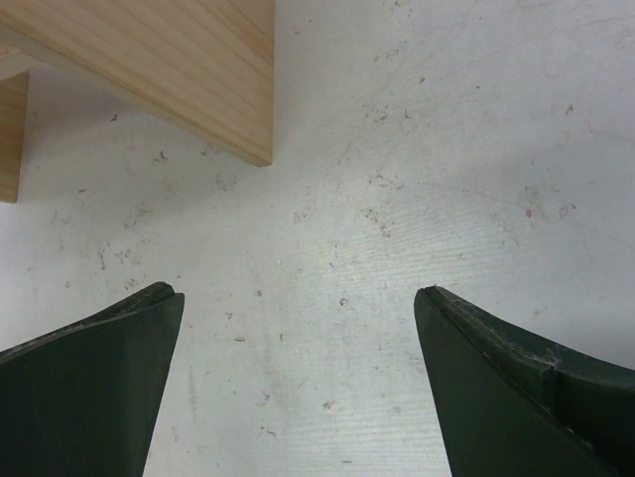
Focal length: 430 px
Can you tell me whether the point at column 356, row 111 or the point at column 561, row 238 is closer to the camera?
point at column 561, row 238
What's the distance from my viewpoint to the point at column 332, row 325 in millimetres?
346
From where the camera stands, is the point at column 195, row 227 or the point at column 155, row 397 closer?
point at column 155, row 397
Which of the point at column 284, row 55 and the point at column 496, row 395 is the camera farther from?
point at column 284, row 55
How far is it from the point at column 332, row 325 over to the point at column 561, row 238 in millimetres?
174
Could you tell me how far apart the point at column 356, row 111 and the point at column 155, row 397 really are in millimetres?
292
